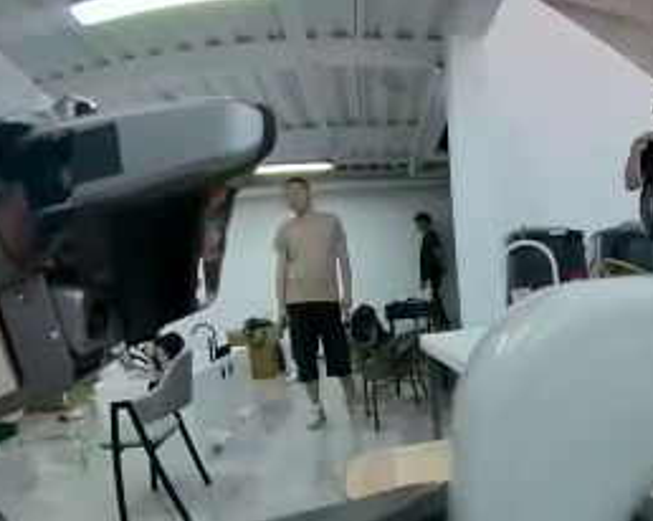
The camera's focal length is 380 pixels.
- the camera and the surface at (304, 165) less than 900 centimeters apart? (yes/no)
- yes
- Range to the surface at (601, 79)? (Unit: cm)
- 254.5 centimeters
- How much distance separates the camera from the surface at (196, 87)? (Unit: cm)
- 347.5 centimeters
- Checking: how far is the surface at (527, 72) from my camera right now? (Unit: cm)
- 251.2 centimeters
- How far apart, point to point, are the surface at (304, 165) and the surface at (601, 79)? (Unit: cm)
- 329.1 centimeters
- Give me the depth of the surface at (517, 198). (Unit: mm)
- 2424 millimeters
